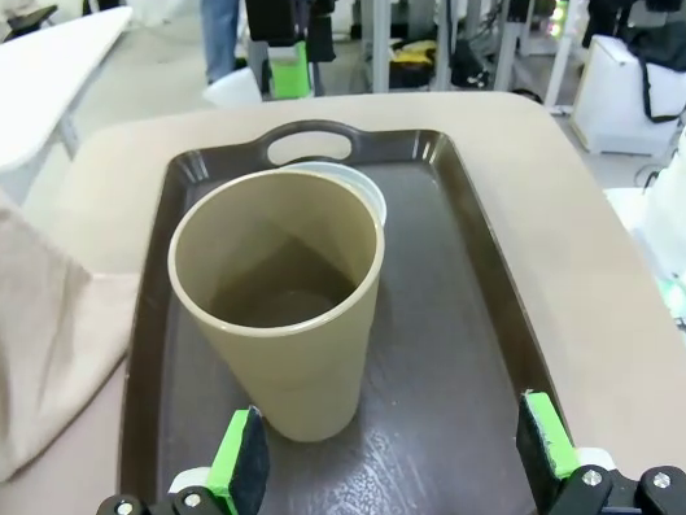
The point at (463, 226) appears at a camera distance of 15.9in.
In this image, the depth of the point at (174, 3) is roughly 116.7in.
The vector from the point at (139, 66) to the point at (174, 3) has a length of 30.6in.
The picture puts the point at (139, 66) at a depth of 101.7in.
As for the point at (438, 301) and the point at (453, 500), the farther away is the point at (438, 301).
For the point at (532, 125) versus the point at (604, 365), the deeper object is the point at (532, 125).
A string stretched from the point at (604, 365) to the point at (438, 301) would measure 5.6in.
